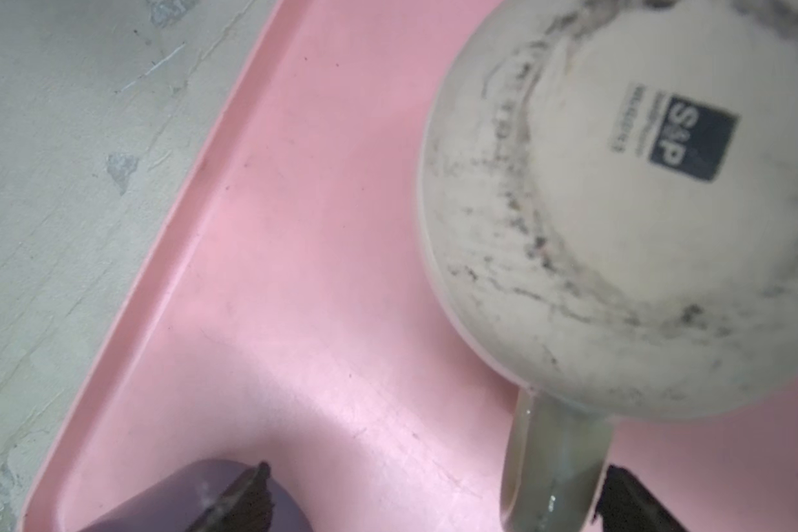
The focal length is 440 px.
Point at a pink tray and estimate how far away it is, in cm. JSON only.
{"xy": [282, 349], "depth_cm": 17.6}
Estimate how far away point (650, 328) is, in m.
0.07
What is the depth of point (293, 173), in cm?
17.8
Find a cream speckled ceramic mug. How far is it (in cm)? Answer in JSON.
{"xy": [660, 177], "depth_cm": 6.9}
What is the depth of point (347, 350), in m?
0.17
